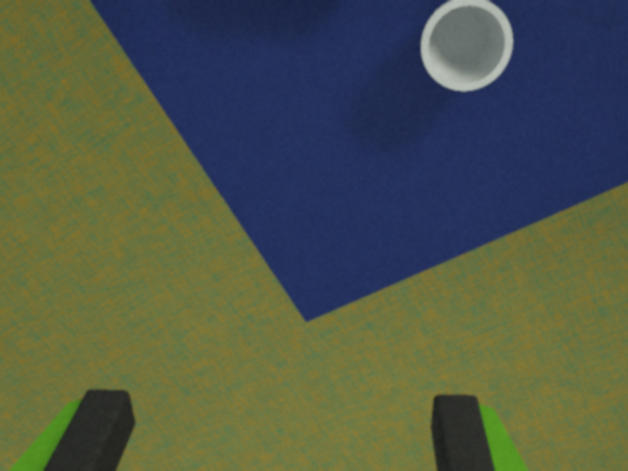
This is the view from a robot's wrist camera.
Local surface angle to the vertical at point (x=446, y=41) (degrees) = 90
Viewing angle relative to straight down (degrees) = 27
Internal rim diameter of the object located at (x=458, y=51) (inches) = 1.9
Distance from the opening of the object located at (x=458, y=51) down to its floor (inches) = 1.6
